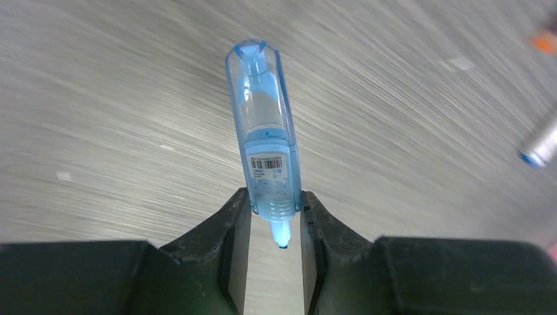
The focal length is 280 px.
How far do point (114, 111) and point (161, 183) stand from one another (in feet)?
0.202

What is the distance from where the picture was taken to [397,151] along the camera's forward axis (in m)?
0.250

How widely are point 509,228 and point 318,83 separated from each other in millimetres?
373

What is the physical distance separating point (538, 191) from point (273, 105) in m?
0.408

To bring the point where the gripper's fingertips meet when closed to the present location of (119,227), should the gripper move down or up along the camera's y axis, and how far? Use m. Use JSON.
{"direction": "down", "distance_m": 0.036}

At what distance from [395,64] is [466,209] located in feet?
0.737

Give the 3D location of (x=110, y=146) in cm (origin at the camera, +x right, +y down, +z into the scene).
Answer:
(-11.0, -0.9, 18.4)

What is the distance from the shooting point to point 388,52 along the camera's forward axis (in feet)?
0.638

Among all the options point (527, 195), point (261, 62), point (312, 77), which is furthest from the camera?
point (527, 195)

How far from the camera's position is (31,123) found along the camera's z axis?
0.165m

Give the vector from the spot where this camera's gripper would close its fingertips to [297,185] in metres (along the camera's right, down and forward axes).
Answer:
(0.011, -0.006, -0.020)

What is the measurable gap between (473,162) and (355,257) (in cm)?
30.5

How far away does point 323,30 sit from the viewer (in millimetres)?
176

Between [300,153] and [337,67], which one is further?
[300,153]

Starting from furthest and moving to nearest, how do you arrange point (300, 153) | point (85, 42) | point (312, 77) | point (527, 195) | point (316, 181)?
point (527, 195) → point (316, 181) → point (300, 153) → point (312, 77) → point (85, 42)

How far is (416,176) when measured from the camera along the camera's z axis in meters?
0.275

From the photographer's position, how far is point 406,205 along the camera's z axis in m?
0.296

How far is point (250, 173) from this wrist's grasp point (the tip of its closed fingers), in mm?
28

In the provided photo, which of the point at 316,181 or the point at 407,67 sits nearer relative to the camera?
the point at 407,67

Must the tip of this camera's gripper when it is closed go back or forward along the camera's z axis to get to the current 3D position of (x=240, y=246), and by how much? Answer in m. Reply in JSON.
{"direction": "back", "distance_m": 0.052}

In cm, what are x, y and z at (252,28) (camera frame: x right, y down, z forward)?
(-1.5, -7.7, 16.5)

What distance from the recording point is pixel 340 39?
18.1 centimetres

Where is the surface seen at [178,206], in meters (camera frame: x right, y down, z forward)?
(-0.079, 0.037, 0.225)

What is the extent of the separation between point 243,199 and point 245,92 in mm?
47

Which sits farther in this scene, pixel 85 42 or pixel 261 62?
pixel 85 42

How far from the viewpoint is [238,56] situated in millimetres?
98

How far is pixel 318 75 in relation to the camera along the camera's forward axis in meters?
0.192
